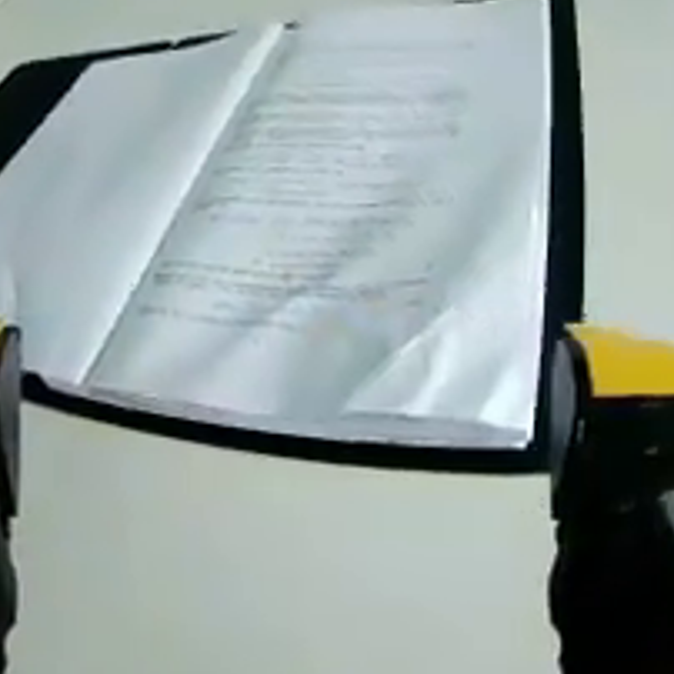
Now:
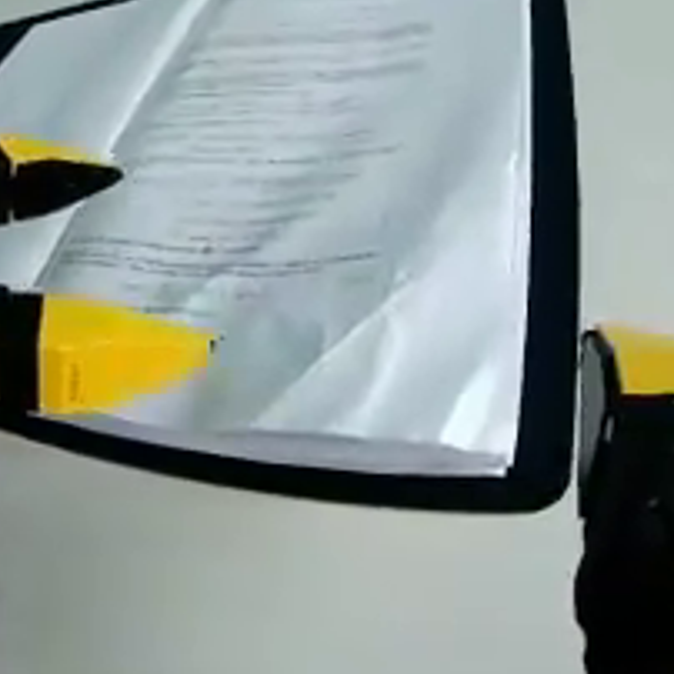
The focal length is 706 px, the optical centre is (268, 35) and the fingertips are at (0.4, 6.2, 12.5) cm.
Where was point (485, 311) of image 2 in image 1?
[515, 325]
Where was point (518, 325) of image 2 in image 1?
[537, 334]
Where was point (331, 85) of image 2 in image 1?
[383, 141]
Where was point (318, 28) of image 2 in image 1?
[369, 90]
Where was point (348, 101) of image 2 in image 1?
[399, 156]
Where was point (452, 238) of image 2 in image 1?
[489, 269]
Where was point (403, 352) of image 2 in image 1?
[455, 355]
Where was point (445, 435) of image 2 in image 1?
[483, 416]
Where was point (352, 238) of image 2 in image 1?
[407, 268]
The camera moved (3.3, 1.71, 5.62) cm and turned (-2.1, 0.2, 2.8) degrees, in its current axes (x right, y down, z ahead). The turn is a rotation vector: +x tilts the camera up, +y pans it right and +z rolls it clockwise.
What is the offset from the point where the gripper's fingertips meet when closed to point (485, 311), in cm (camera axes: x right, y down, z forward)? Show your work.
In image 1: (515, 325)
Lens distortion: too large to triangulate
Estimated depth: about 17.5 cm
Right of the camera: about 5.9 cm
Down from the camera: about 7.5 cm
Offset = (right, down, depth) - fingertips = (5.9, 7.5, 17.5) - (0.4, 6.2, 12.5) = (5.5, 1.3, 5.0) cm
Between the fingers? no
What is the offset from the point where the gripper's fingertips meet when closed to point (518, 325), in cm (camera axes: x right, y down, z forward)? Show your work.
In image 1: (537, 334)
Lens distortion: too large to triangulate
Estimated depth: about 17.4 cm
Right of the camera: about 6.9 cm
Down from the camera: about 8.0 cm
Offset = (right, down, depth) - fingertips = (6.9, 8.0, 17.4) - (0.4, 6.2, 12.5) = (6.5, 1.8, 4.9) cm
Between the fingers? no
